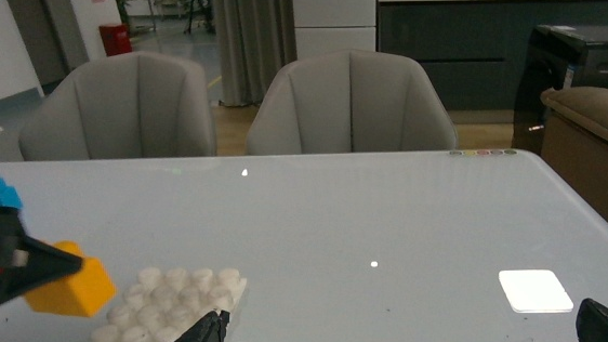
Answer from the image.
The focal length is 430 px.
**How far from the tips of my gripper is the yellow block? Use mm.**
331 mm

